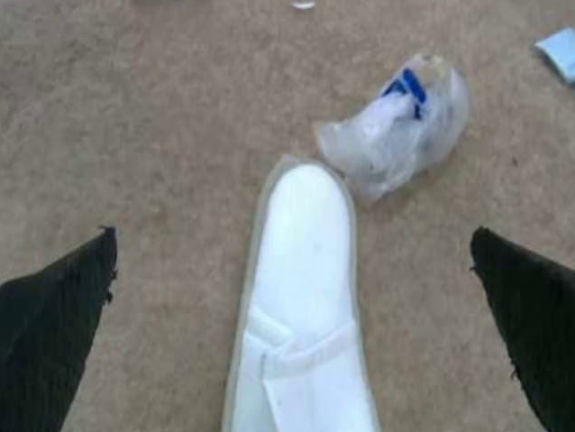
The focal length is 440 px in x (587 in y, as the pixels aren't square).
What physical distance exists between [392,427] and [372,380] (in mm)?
29

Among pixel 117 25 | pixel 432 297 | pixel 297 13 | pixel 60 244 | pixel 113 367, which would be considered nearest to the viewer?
pixel 113 367

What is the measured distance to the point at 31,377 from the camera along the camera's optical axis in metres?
0.076

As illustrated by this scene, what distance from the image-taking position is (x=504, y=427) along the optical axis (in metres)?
0.331

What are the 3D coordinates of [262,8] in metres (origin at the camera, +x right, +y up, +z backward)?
(-0.031, 0.185, -0.525)

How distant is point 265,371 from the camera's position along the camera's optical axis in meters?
0.286

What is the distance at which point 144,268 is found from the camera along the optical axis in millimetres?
333

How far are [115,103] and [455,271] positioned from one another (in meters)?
0.339

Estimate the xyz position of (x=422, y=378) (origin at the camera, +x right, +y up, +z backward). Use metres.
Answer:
(0.104, -0.095, -0.336)

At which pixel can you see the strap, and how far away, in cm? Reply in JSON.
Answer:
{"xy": [306, 354], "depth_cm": 29.4}

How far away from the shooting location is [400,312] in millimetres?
360

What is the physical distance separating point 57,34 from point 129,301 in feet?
0.851

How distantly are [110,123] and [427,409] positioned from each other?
33.2 centimetres

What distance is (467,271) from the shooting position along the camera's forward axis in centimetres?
39.5

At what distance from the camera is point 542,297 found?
0.098 metres

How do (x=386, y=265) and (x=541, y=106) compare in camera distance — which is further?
(x=541, y=106)

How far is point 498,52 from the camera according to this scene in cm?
57.1

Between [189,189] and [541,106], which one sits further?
[541,106]
